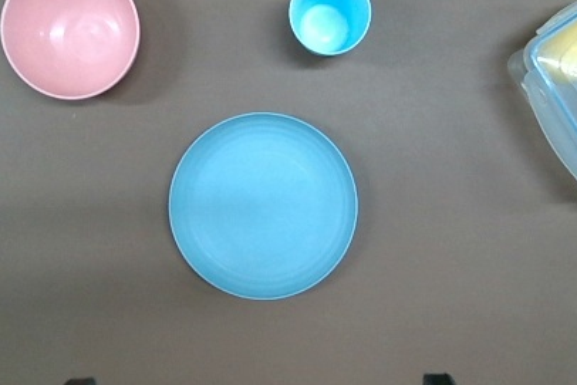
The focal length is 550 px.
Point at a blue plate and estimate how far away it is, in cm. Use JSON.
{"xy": [262, 193], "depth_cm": 60.1}
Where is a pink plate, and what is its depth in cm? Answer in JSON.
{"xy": [70, 30], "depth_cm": 57.7}
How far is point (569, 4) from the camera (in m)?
0.593
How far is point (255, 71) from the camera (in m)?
0.593
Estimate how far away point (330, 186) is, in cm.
60.1
